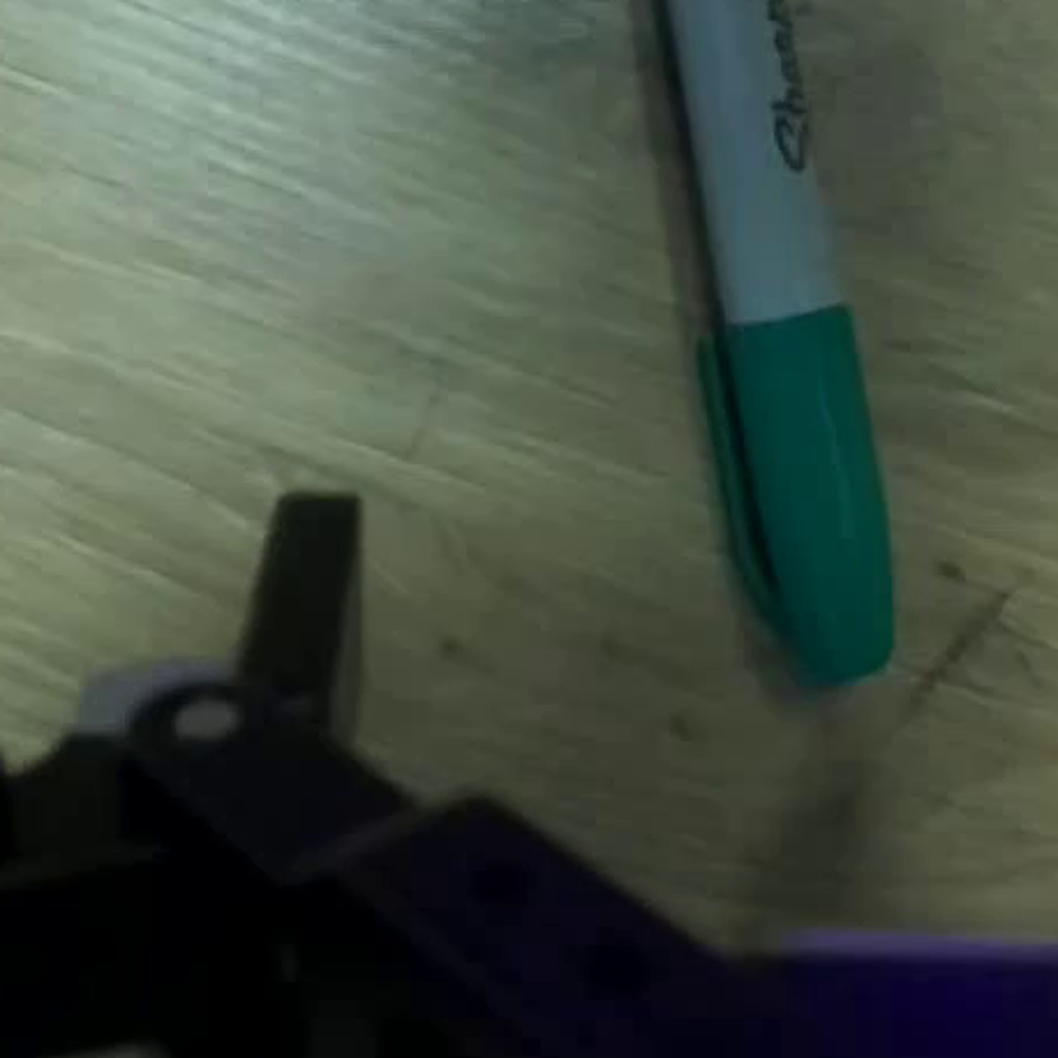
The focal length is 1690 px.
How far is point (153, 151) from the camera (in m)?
0.243
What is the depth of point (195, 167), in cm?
24.3
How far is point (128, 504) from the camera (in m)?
0.246
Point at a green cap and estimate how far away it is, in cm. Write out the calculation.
Location: (809, 488)
Edges: (771, 321), (835, 685)
Span in pixels = sqrt((835 - 771)^2 + (685 - 321)^2) = 370 px
Actual span ≈ 5.3 cm
Depth = focal length * actual span / span in pixels = 1690 * 5.3 / 370 = 24.2 cm
